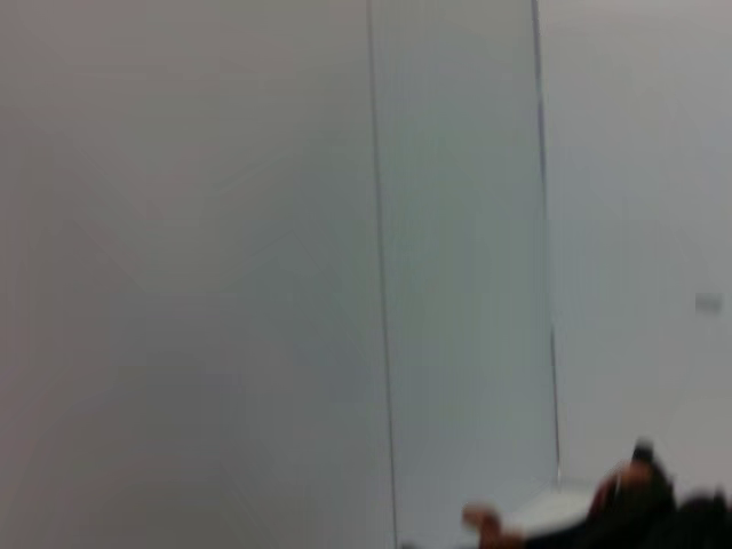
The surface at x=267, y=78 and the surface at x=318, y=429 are 29.2 cm apart.
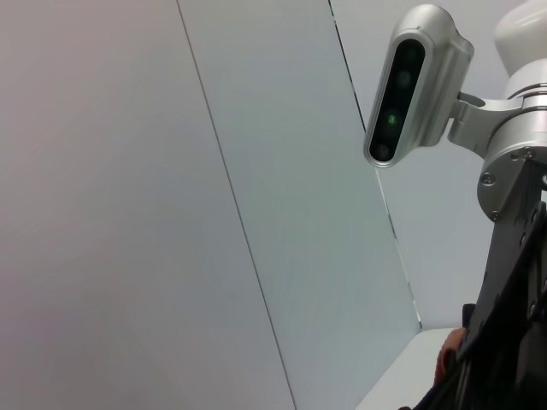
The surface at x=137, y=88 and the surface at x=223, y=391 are 33.2 cm apart.
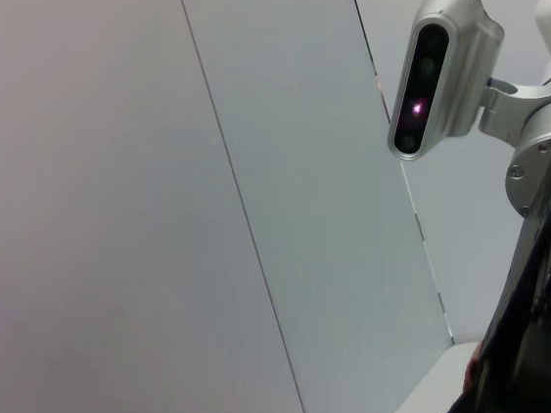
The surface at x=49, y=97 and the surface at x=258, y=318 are 30.1 cm apart.
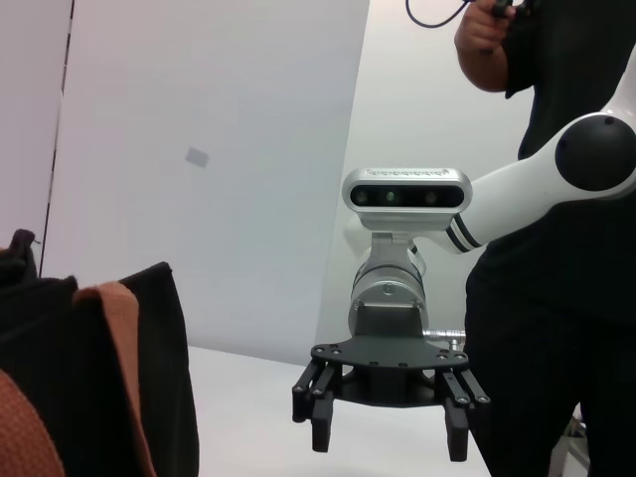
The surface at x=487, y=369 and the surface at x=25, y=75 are 76.0 cm apart.
